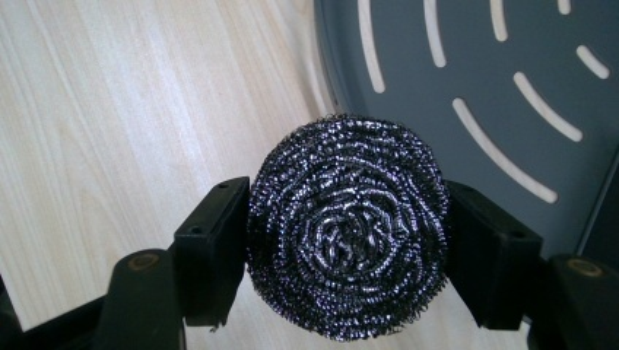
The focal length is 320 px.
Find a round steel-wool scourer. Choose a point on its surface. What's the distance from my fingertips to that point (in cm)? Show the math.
Where the fingertips would meet: at (334, 193), depth: about 11.2 cm
Round steel-wool scourer: at (349, 200), depth: about 7.0 cm
Ahead = object depth - fingertip depth = 7.0 - 11.2 = -4.2 cm
Right of the fingertips: about 0.0 cm
Down from the fingertips: about -0.1 cm
Total distance = sqrt(ahead^2 + right^2 + down^2) = sqrt((-4.2)^2 + 0.0^2 + (-0.1)^2) = 4.2 cm
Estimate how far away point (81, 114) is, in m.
0.198
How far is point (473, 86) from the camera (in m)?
0.193
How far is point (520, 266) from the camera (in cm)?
6.5
